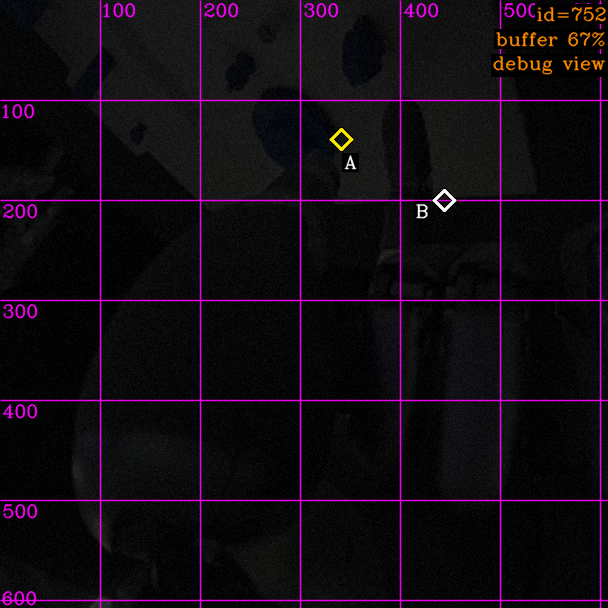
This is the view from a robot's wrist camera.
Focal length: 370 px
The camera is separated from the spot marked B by 8.8 inches.
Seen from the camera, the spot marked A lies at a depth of 8.8 inches.
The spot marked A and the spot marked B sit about 3.0 inches from each other.
